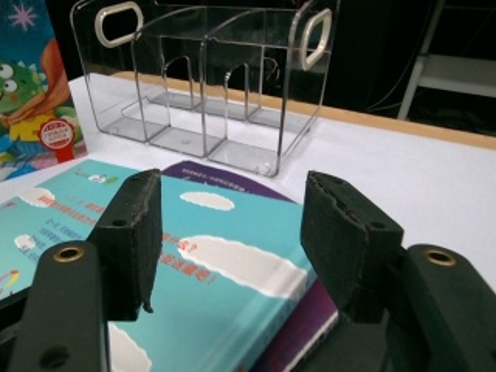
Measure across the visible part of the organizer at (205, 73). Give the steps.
True size ~ 26.2 cm
Edge pixels: (89, 88), (323, 88)
Size in the image = 323 - 89 = 234 px
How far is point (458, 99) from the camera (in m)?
1.83
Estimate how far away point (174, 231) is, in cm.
18.8
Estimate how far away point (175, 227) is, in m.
0.19
